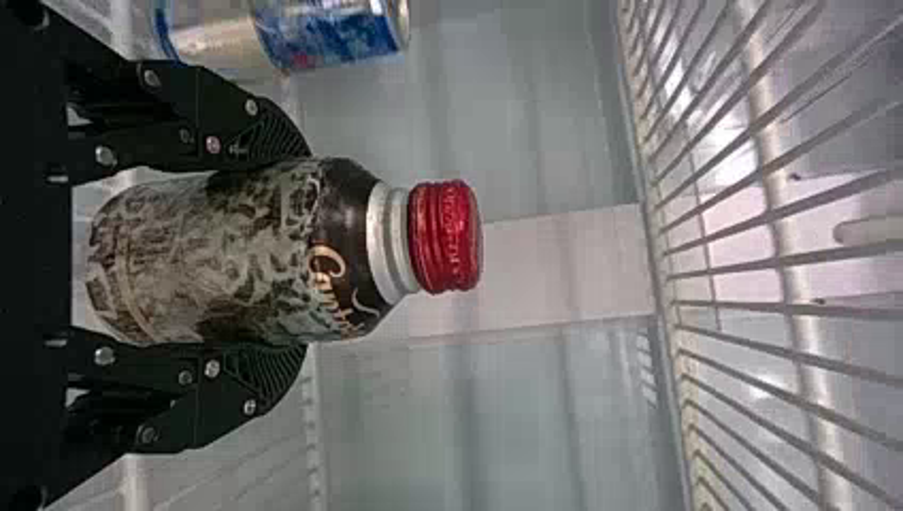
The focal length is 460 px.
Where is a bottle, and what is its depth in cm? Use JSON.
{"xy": [273, 256], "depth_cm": 12.4}
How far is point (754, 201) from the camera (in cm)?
29.5
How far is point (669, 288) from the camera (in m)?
0.32
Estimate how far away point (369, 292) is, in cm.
12.6
